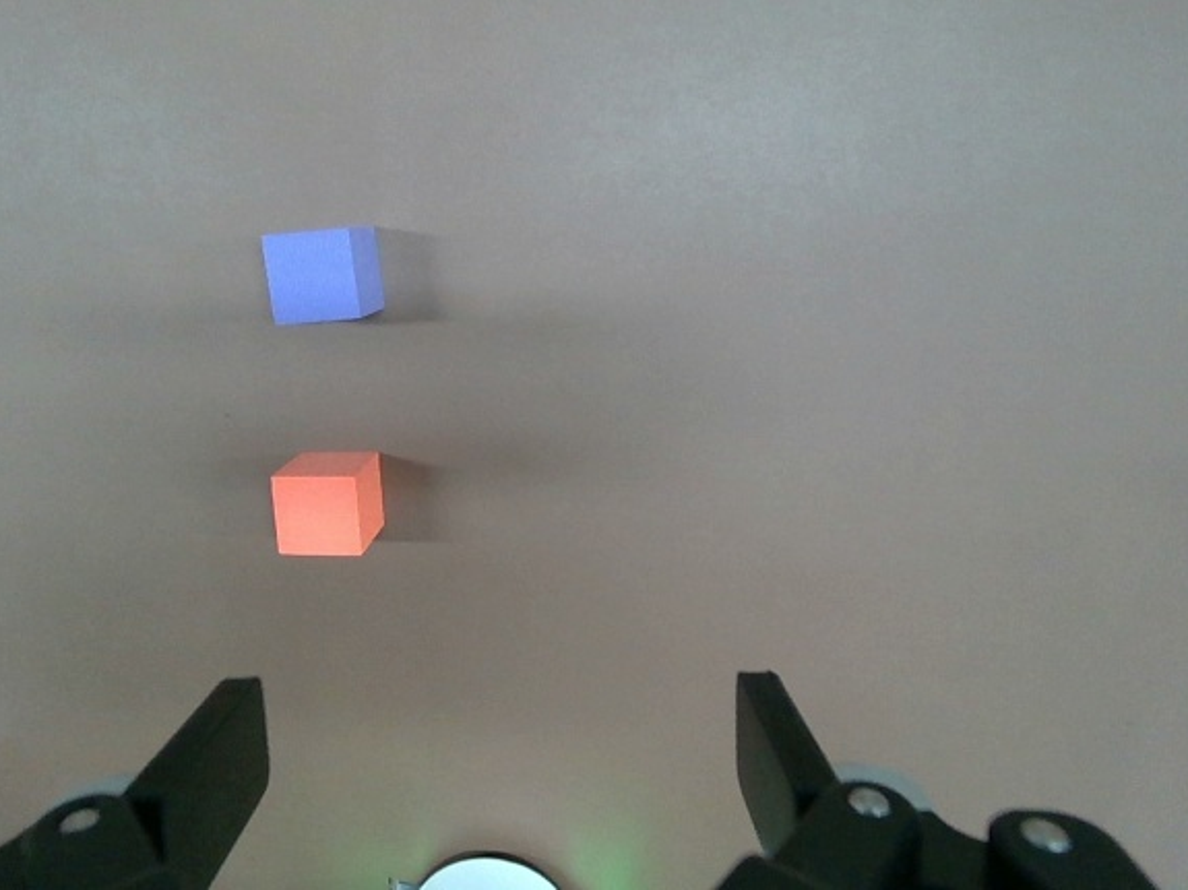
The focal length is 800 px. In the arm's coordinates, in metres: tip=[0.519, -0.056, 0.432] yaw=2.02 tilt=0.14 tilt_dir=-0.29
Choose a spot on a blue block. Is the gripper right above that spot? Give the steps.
Blue block: at (323, 271)
Spot straight below the gripper: (588, 349)
Offset right in the image: about -0.174 m
Offset up in the image: about 0.063 m
Image right, in the arm's axes = (cos(yaw), sin(yaw)) = (cos(2.02), sin(2.02)) = (-0.434, 0.901)
Image up, in the arm's axes = (-sin(yaw), cos(yaw)) = (-0.901, -0.434)
Move = offset right * image right + offset up * image up = -0.174 * (-0.434, 0.901) + 0.063 * (-0.901, -0.434) = (0.019, -0.184) m
New position = tip + move = (0.519, -0.056) + (0.019, -0.184) = (0.538, -0.240) m
Distance to move = sqrt(0.019^2 + (-0.184)^2) = 0.185 m
Lined up (within 0.02 m)? 0.185 >= 0.02, so no
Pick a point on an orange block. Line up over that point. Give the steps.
Orange block: at (327, 492)
Spot straight below the gripper: (588, 349)
Offset right in the image: about -0.185 m
Offset up in the image: about -0.093 m
Image right, in the arm's axes = (cos(yaw), sin(yaw)) = (cos(2.02), sin(2.02)) = (-0.434, 0.901)
Image up, in the arm's axes = (-sin(yaw), cos(yaw)) = (-0.901, -0.434)
Move = offset right * image right + offset up * image up = -0.185 * (-0.434, 0.901) + (-0.093) * (-0.901, -0.434) = (0.164, -0.126) m
New position = tip + move = (0.519, -0.056) + (0.164, -0.126) = (0.683, -0.182) m
Distance to move = sqrt(0.164^2 + (-0.126)^2) = 0.207 m
Lined up already (within 0.02 m)? 0.207 >= 0.02, so no
